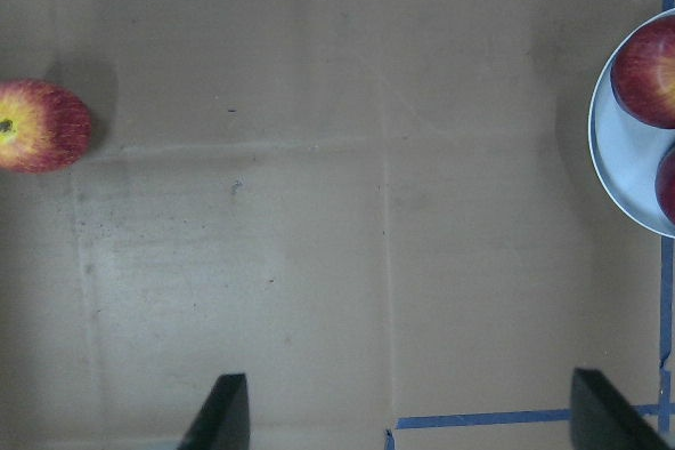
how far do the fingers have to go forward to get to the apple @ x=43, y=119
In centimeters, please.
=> About 21.1 centimeters
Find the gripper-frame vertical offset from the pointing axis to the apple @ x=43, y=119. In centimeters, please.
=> Up 9.0 centimeters
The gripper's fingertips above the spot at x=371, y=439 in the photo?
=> Yes
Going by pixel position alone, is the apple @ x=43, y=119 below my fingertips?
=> No
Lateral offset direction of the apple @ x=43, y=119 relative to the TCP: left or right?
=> Left
